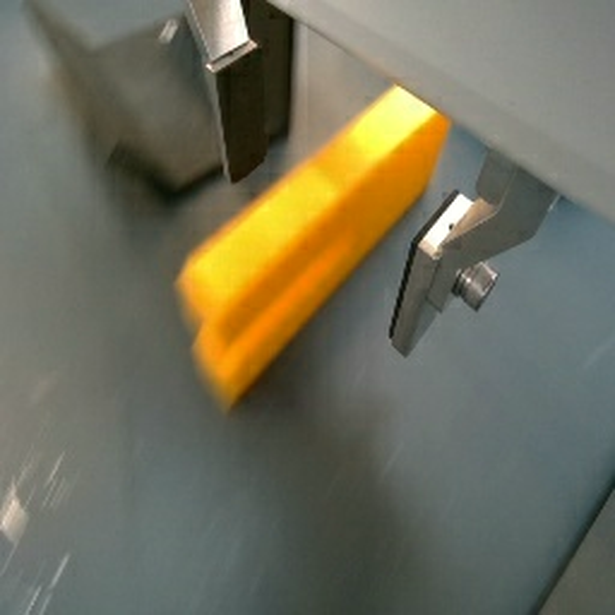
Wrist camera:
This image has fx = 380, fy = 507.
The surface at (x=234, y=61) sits 15.1 centimeters from the camera.
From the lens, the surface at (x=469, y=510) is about 14.5 centimeters away.
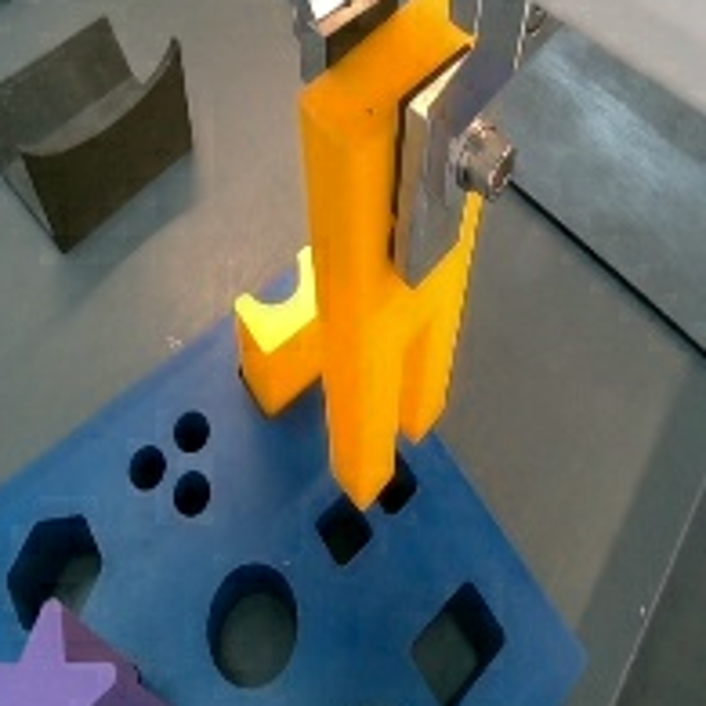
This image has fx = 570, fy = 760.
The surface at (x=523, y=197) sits 46.2 centimeters from the camera.
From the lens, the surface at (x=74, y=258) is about 39.9 centimeters away.
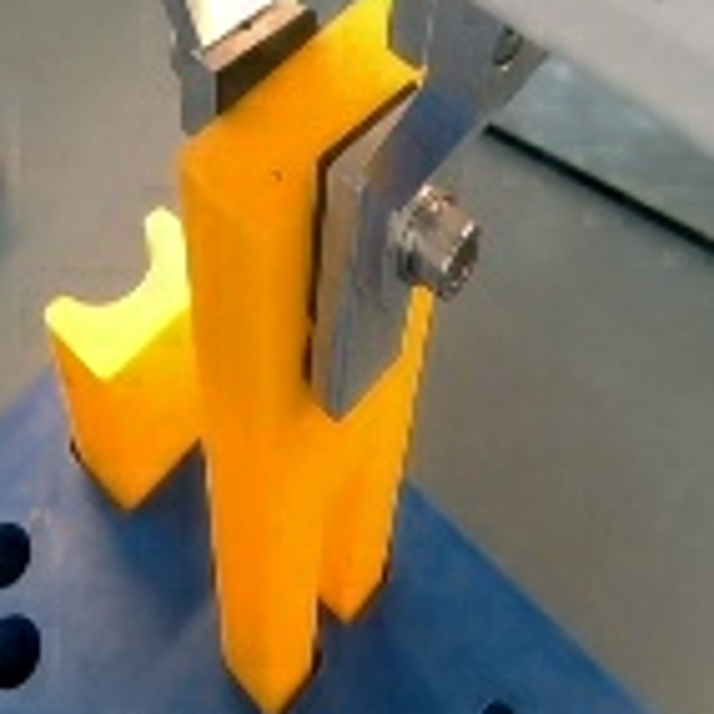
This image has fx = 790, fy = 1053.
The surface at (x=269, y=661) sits 20.1 centimeters from the camera.
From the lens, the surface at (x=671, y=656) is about 29.5 centimeters away.
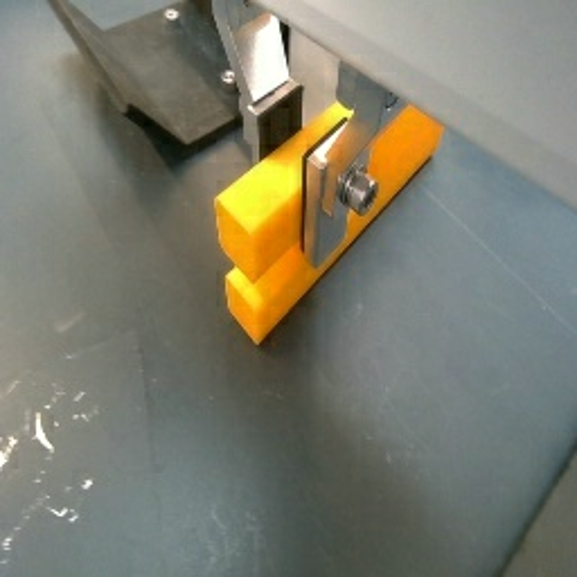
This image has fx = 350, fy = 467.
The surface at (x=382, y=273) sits 17.7 centimeters from the camera.
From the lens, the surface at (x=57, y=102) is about 22.5 centimeters away.
